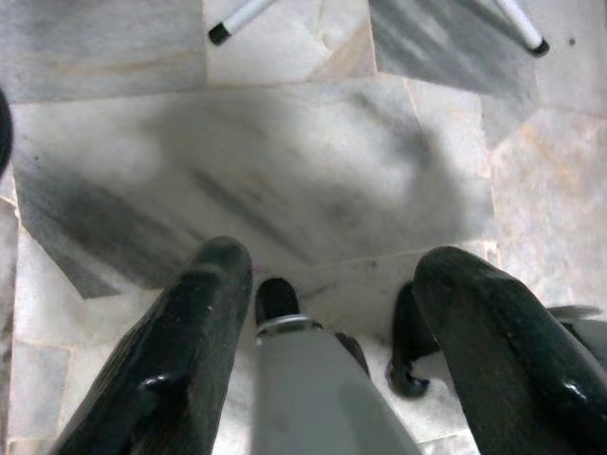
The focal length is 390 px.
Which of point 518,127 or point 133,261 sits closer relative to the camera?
point 133,261

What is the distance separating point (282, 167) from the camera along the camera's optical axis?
25.07 inches

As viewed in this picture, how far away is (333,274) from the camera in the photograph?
2.100 ft

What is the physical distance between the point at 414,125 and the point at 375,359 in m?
0.408

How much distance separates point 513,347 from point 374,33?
0.711m

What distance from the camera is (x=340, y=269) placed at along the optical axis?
2.111 feet

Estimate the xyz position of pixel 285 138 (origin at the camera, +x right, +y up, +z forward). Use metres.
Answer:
(-0.036, 0.145, 0.638)

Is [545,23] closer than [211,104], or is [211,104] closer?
[211,104]

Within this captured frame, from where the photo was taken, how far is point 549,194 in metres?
0.711

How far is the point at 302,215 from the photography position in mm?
635

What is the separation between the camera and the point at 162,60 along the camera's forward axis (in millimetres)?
619

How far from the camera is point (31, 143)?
0.597 m

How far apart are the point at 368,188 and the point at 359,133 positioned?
96mm

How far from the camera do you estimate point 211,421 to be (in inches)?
2.67

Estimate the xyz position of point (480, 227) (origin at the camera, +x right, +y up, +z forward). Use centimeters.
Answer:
(31.0, -0.3, 68.3)

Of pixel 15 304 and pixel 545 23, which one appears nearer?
pixel 15 304

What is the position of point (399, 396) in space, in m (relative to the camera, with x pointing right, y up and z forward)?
(0.154, -0.282, 0.634)

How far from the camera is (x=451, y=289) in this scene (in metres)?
0.084

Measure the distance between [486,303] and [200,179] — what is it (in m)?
0.592

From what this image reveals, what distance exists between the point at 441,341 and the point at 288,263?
54.5 cm

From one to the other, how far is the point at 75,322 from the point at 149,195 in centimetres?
22.9
